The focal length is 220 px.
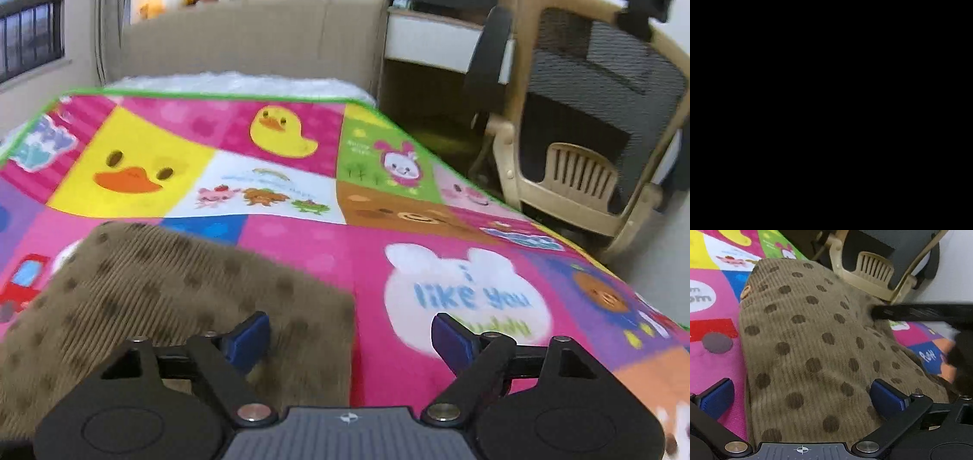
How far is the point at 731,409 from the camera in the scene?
0.443 ft

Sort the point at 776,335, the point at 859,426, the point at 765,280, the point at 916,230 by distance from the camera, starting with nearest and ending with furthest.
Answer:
1. the point at 859,426
2. the point at 776,335
3. the point at 765,280
4. the point at 916,230

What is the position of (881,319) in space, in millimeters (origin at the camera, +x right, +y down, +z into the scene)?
(53, -26, 229)

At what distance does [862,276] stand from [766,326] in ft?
2.837

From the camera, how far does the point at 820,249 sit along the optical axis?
3.005 feet

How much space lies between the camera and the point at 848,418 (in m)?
0.116

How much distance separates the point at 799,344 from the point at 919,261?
40.28 inches

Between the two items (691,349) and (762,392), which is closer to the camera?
(762,392)

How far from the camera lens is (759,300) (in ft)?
0.534

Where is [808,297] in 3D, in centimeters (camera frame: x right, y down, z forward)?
(-1.7, -3.6, 17.0)

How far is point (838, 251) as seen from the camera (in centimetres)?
85.9

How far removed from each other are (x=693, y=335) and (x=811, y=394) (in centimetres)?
12.2

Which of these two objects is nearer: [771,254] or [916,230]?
[771,254]

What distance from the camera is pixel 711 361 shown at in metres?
0.157

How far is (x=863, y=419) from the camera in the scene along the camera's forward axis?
0.120 metres

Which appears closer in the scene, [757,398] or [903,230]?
[757,398]

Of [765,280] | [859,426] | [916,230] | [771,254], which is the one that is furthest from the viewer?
[916,230]

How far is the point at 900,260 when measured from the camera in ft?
3.133

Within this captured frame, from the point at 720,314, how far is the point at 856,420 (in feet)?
0.547

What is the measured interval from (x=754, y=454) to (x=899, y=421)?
0.173 ft

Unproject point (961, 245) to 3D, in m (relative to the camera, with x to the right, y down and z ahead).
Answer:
(0.620, -0.436, 0.836)

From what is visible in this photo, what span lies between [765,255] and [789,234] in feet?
2.672

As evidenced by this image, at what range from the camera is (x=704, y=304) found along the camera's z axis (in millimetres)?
201
